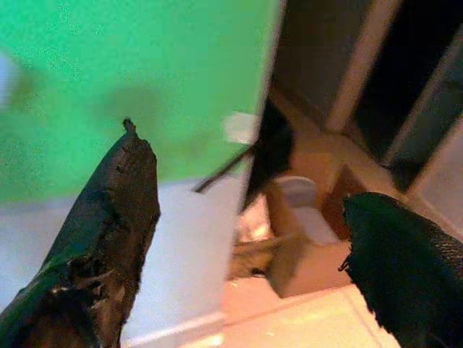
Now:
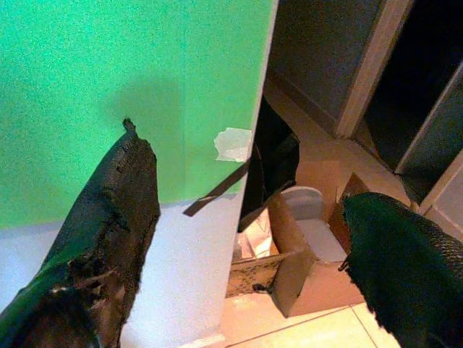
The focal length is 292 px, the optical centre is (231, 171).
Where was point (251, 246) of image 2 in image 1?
[250, 231]
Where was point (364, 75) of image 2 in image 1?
[354, 73]
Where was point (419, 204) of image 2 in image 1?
[405, 195]
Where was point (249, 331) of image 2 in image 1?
[247, 312]
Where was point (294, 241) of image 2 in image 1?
[289, 227]
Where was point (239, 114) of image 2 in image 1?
[248, 101]
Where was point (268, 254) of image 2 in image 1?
[265, 238]
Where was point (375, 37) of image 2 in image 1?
[364, 36]
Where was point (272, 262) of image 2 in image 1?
[269, 247]
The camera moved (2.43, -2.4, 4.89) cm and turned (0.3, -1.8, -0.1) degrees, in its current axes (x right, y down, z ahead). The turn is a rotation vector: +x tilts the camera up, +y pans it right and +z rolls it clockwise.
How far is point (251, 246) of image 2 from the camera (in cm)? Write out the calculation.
Same point in image 1: (250, 231)
Lens distortion: small
Without the rotation = (250, 231) rotated by (-0.3, 1.8, 0.1) degrees = (259, 233)
Disparity in y = 233 - 246 = -13 px
Pixels from centre = 233 - 171 = 62 px
Depth = (focal length × move down - pixels from centre × move ahead) / disparity = (292 × (-2.4) - 62 × 4.89) / (-13) = (-700.8 - 303.18) / (-13) = -1003.98 / (-13) = 77.2 cm
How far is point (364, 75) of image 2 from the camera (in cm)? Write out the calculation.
Same point in image 1: (354, 73)
Lens distortion: small
Without the rotation = (354, 73) rotated by (-0.3, 1.8, 0.1) degrees = (365, 74)
Disparity in x = 365 - 364 = 1 px, too small to triangulate
Depth ≈ 126.9 cm
